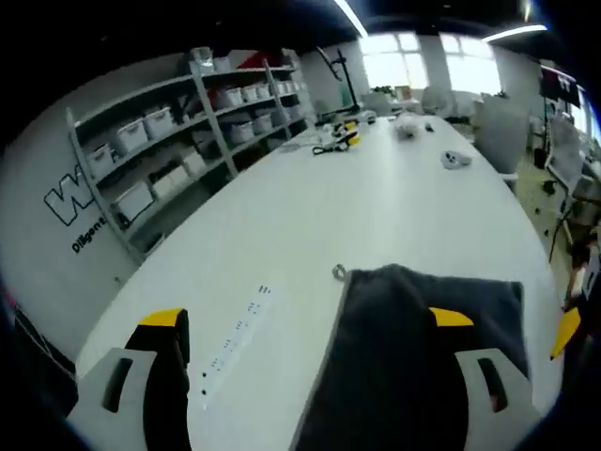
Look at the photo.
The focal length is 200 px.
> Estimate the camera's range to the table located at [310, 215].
0.52 m
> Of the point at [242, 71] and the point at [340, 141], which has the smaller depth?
the point at [340, 141]
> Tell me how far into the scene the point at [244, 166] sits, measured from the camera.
2.82 m
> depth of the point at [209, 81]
1.93 m
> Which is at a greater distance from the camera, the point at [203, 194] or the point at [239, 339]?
the point at [203, 194]
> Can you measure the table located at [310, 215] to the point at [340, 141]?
0.55 m
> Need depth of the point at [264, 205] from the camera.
0.64 m
